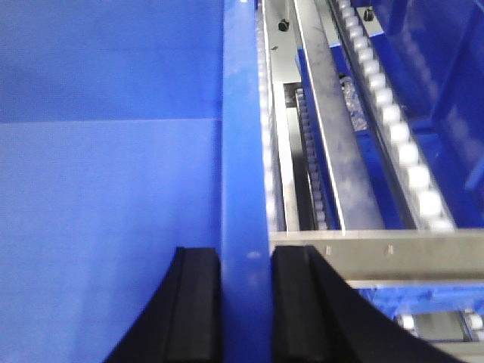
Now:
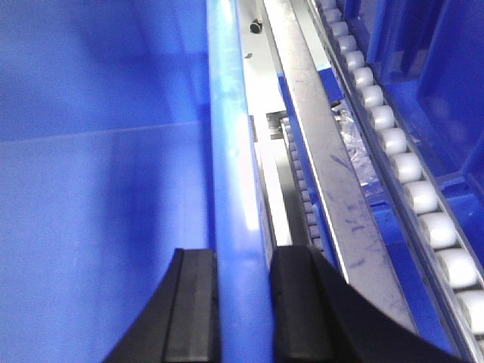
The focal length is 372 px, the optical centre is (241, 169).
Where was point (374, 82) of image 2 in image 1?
[373, 57]
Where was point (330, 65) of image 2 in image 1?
[342, 46]
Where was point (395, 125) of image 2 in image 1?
[385, 86]
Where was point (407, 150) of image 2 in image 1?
[392, 102]
